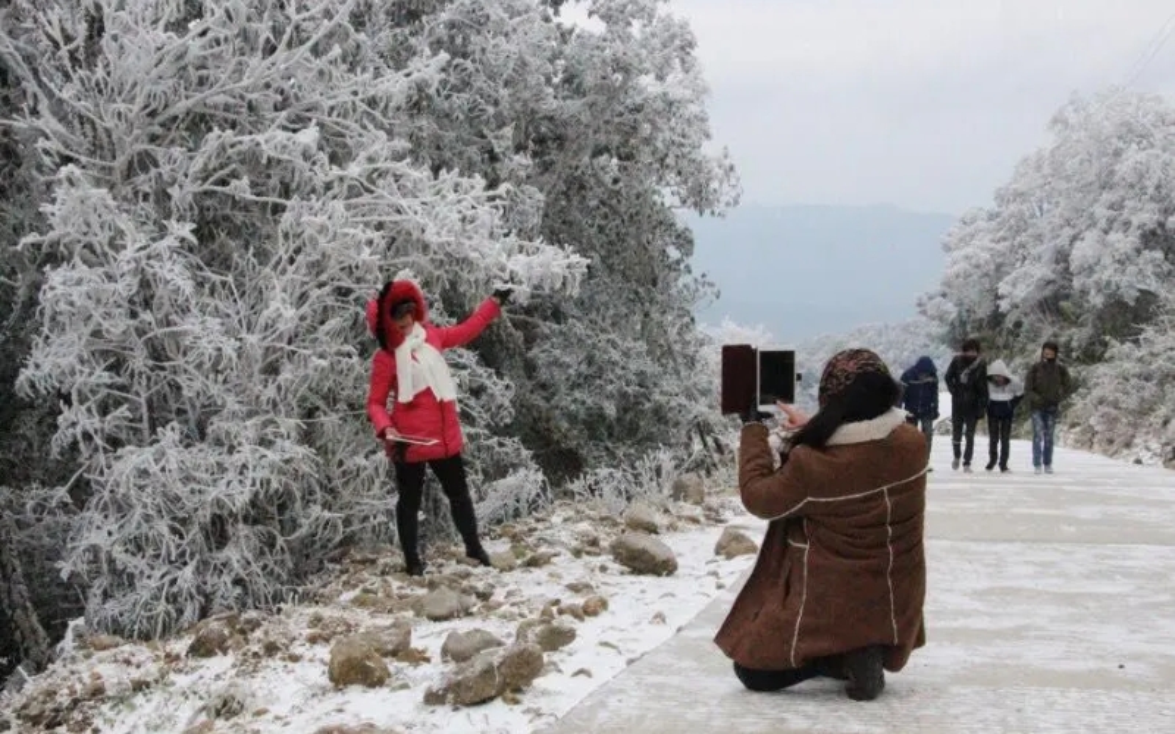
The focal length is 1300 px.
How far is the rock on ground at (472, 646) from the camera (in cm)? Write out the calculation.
Edge pixels: (442, 658), (496, 636)
True size ≈ 25.8 cm
Apparent size = √((496 − 442)² + (658 − 636)²) = 58 px
Distance from the camera = focal length × true size / apparent size = 1300 × 25.8 / 58 = 578.3 cm
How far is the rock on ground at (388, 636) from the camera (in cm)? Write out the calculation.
Edge pixels: (358, 634), (411, 634)
True size ≈ 23.7 cm
Apparent size = 411 − 358 = 53 px
Distance from the camera = focal length × true size / apparent size = 1300 × 23.7 / 53 = 581.3 cm
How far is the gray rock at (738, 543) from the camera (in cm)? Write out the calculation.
Edge pixels: (714, 546), (758, 545)
True size ≈ 28.5 cm
Apparent size = √((758 − 714)² + (546 − 545)²) = 44 px
Distance from the camera = focal length × true size / apparent size = 1300 × 28.5 / 44 = 842.0 cm
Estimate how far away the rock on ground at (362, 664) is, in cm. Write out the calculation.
Edge pixels: (327, 672), (390, 672)
True size ≈ 26.7 cm
Apparent size = 390 − 327 = 63 px
Distance from the camera = focal length × true size / apparent size = 1300 × 26.7 / 63 = 551.0 cm
